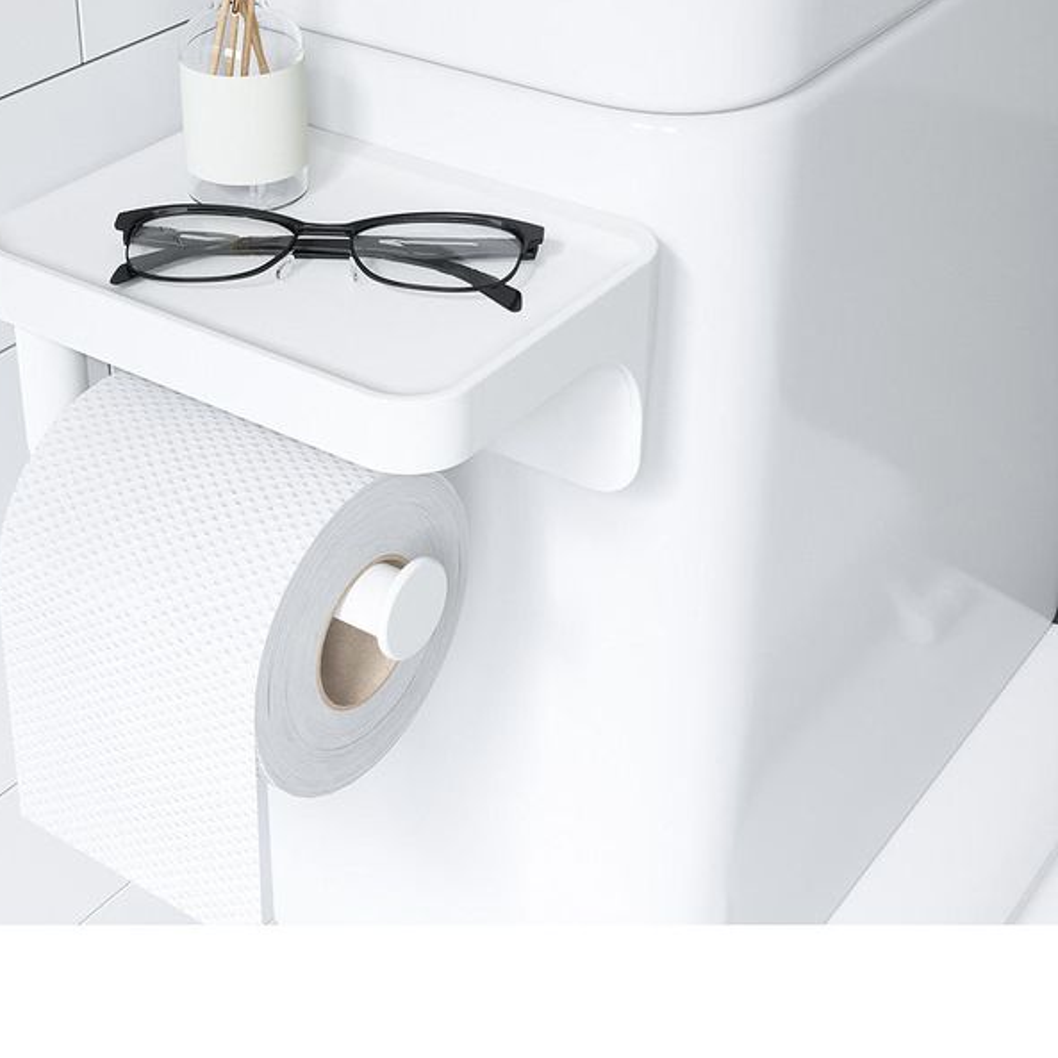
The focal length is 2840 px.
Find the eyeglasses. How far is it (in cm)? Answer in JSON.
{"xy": [357, 241], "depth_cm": 88.4}
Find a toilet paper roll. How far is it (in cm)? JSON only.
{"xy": [198, 636], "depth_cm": 87.0}
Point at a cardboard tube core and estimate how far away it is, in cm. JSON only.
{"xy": [352, 661], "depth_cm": 93.7}
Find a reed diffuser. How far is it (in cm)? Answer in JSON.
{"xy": [236, 16], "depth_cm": 89.6}
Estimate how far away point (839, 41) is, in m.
0.90
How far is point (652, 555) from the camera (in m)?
0.94
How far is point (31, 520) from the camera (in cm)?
90.0
